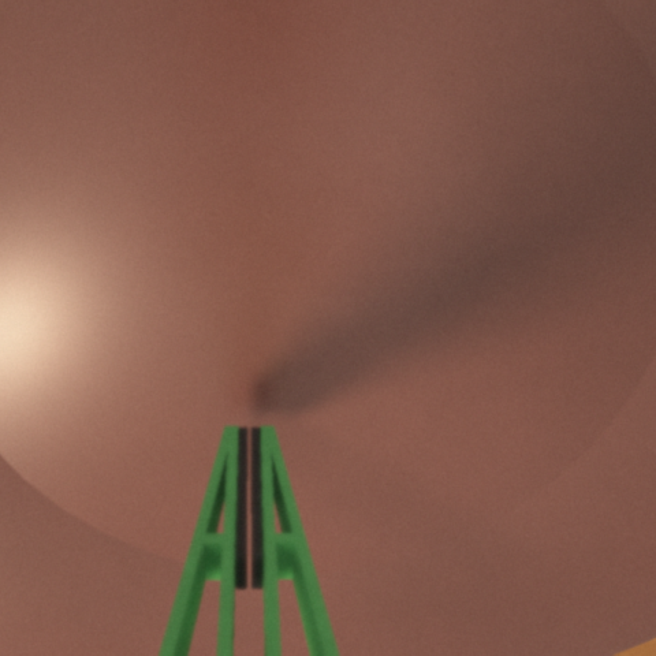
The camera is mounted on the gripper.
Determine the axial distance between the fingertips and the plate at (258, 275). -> 0.8 cm.
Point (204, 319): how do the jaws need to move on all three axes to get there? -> Left by 0.9 cm, up by 2.5 cm, forward by 0.8 cm.
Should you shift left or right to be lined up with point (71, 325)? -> Left.
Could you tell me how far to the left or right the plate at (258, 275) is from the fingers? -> Right by 0.2 cm.
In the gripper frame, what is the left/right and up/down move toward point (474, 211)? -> Right by 4.1 cm, up by 4.7 cm.
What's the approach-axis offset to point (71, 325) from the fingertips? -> 0.9 cm.
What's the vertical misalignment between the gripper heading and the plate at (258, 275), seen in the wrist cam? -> Up by 3.5 cm.
